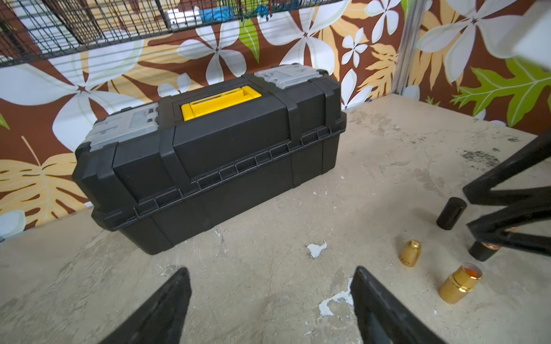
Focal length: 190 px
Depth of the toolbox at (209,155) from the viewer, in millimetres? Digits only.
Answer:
273
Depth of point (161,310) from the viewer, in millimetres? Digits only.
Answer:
70
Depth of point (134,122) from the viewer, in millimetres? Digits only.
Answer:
287
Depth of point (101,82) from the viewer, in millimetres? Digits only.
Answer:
382
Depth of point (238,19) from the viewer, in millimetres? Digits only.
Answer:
306
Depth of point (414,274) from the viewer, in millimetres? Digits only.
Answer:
253
